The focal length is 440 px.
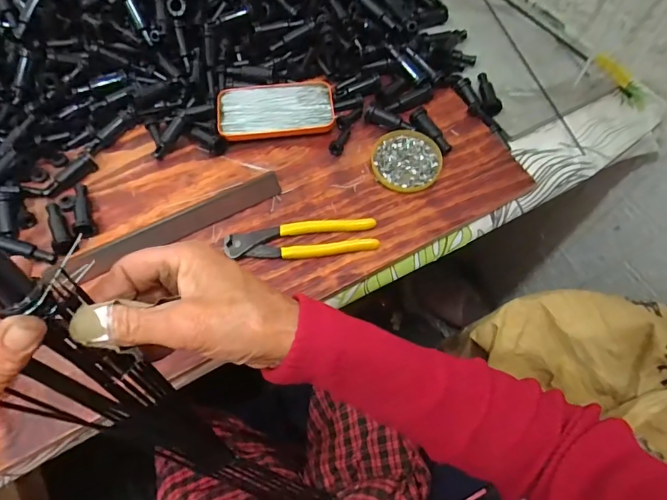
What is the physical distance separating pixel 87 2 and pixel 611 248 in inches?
35.28

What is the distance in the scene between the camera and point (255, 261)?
486 mm

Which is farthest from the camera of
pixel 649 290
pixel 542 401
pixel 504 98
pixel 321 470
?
pixel 649 290

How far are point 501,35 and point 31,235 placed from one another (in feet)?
2.130

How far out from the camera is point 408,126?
0.559 m

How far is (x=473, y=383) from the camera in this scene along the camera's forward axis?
0.295 meters

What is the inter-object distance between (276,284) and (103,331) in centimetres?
23.6

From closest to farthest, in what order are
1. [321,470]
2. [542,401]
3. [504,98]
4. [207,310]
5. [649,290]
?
1. [207,310]
2. [542,401]
3. [321,470]
4. [504,98]
5. [649,290]

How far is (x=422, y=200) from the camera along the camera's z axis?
523 mm

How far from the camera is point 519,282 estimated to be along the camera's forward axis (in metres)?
1.057

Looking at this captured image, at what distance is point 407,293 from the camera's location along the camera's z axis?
1.268 meters

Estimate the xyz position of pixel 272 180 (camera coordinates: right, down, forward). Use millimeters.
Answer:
(-72, -82, 520)

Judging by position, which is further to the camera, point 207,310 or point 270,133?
point 270,133

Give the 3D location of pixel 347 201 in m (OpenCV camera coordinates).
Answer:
(0.017, -0.058, 0.522)

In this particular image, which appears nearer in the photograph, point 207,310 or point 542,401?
point 207,310

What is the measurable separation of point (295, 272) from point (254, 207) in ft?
0.320

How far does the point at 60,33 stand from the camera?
1.859 feet

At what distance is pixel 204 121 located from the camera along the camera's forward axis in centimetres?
57.3

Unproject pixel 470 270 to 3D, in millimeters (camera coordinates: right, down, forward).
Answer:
(356, 54, 1149)

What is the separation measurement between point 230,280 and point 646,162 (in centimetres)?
64.2

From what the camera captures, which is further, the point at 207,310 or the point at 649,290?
the point at 649,290

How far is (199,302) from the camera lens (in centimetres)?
24.3

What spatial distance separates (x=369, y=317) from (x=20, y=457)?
3.094 ft
